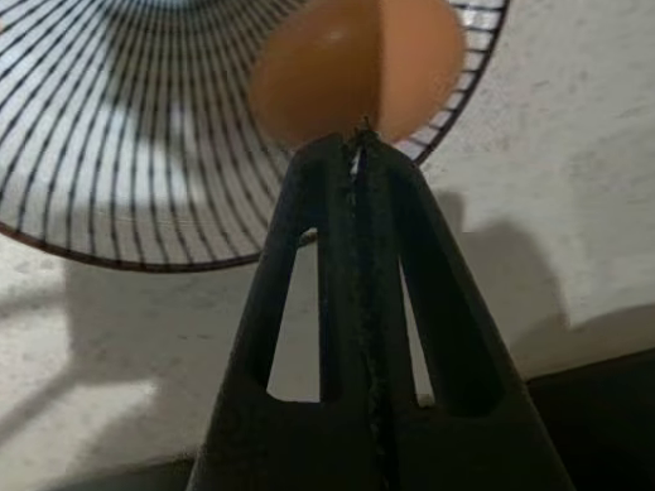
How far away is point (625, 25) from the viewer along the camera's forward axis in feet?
0.91

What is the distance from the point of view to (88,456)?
0.702ft

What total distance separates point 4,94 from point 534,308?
0.19 meters

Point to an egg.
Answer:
(360, 57)

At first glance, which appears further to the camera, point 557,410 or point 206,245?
point 557,410

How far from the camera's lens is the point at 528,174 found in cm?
27.4

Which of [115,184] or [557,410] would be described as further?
[557,410]

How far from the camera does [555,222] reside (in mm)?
284

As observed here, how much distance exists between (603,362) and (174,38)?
0.20 m

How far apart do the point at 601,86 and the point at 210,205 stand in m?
0.15

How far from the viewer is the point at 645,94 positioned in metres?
0.29

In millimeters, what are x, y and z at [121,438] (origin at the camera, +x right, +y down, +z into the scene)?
(-56, 51, 217)

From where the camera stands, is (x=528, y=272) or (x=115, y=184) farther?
(x=528, y=272)

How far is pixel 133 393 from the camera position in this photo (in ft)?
0.70

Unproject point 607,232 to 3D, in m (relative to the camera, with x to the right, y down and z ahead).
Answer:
(0.098, -0.005, 0.295)

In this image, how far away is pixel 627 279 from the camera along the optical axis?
0.30 meters

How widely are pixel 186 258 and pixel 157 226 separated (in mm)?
11

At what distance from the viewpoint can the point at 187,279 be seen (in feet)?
0.71
